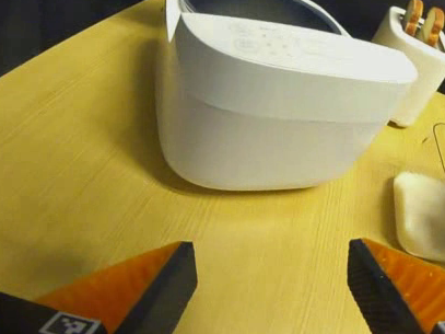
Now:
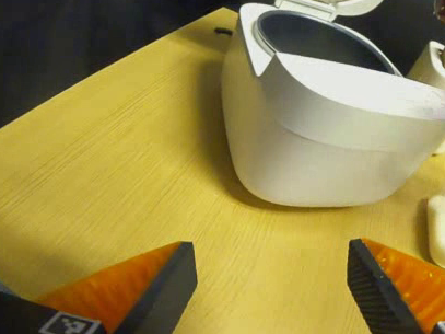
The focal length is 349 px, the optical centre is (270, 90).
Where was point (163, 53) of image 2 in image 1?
[102, 35]
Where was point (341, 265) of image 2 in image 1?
[300, 256]
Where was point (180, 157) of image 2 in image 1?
[109, 142]
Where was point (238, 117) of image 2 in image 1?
[162, 93]
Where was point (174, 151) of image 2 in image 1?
[102, 136]
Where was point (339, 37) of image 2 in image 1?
[282, 3]
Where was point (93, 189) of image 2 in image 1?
[17, 180]
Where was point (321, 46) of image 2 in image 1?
[258, 12]
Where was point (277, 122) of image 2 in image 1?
[194, 95]
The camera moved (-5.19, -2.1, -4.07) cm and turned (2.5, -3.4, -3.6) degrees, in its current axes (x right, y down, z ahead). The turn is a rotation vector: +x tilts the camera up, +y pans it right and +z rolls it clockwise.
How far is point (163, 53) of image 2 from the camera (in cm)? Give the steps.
In image 1: (102, 35)
Lens distortion: too large to triangulate
Depth ≈ 58.4 cm
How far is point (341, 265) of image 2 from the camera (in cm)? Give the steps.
In image 1: (300, 256)
Lens distortion: too large to triangulate
Depth ≈ 33.2 cm
